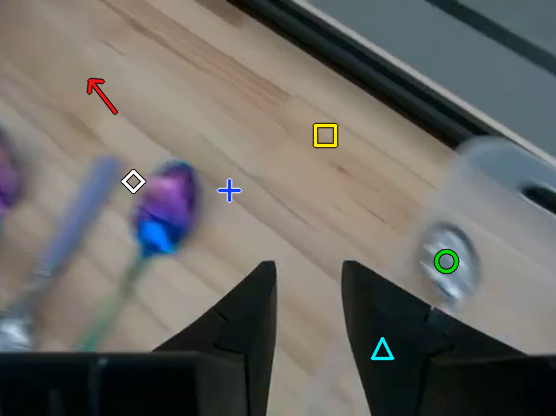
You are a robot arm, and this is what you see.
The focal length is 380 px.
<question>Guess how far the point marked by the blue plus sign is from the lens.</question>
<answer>27.0 centimeters</answer>
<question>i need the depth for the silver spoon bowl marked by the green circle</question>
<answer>24.7 centimeters</answer>
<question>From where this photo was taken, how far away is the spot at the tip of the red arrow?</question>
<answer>29.8 centimeters</answer>
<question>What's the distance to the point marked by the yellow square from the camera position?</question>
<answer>28.1 centimeters</answer>
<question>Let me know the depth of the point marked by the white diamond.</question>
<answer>27.3 centimeters</answer>
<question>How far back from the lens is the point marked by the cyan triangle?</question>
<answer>7.6 centimeters</answer>
